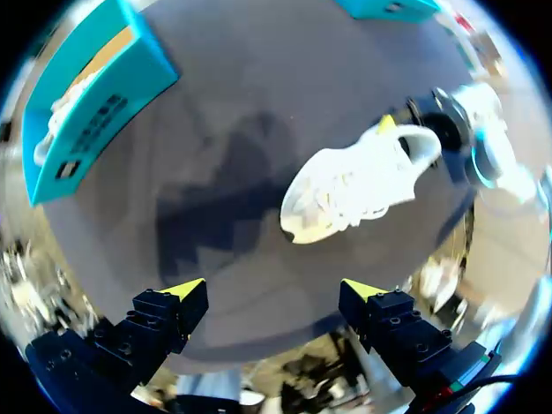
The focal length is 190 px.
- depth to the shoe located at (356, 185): 22 cm
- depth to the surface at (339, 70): 26 cm
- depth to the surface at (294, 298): 35 cm
